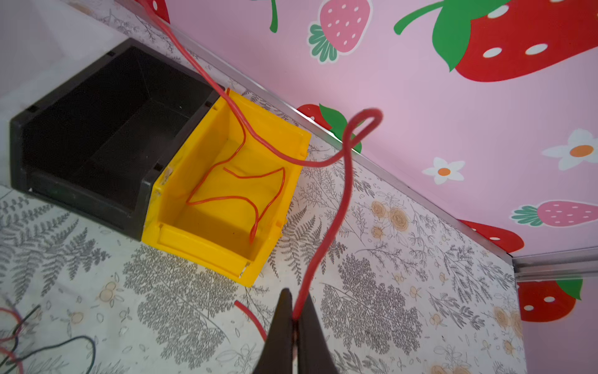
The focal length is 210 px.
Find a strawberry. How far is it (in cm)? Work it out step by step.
Position in the image: (335, 38)
Opposite edges: (310, 31), (364, 31)
Size in pixels = 364 - 310 = 54 px
Actual size ≈ 7.8 cm
Depth = focal length × actual size / size in pixels = 210 × 7.8 / 54 = 30.3 cm
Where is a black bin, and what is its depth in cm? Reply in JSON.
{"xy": [96, 139], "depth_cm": 24.4}
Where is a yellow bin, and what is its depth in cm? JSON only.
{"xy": [175, 231], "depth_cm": 20.8}
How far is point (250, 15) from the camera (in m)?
0.33
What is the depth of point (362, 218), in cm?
34.0
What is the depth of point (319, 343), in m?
0.06
